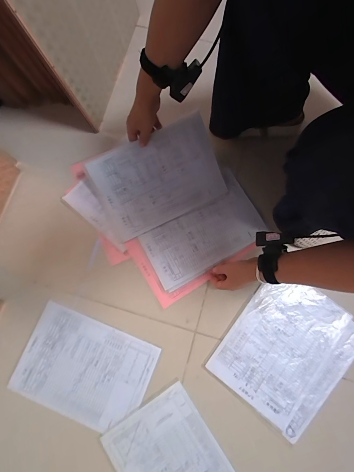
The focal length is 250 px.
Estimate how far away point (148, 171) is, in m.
0.589
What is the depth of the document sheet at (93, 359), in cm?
57.0
